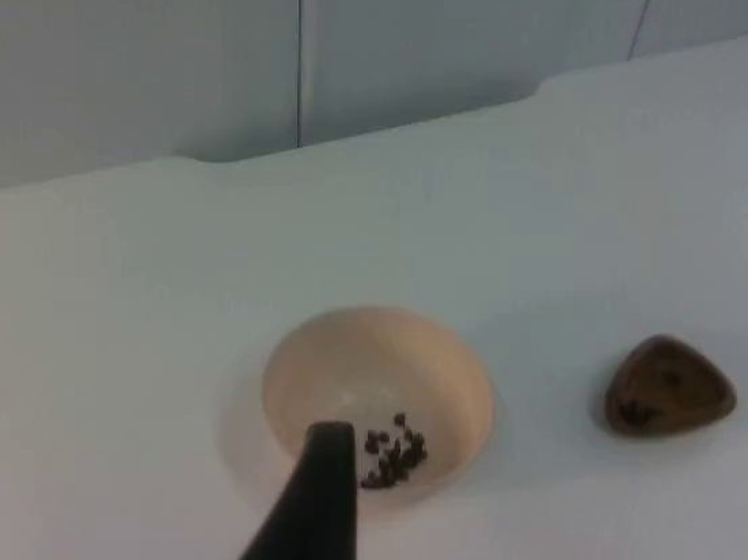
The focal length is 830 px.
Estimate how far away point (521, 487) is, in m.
0.541
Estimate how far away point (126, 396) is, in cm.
58.1
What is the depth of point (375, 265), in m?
0.686
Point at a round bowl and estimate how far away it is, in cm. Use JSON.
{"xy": [360, 366], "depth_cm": 57.5}
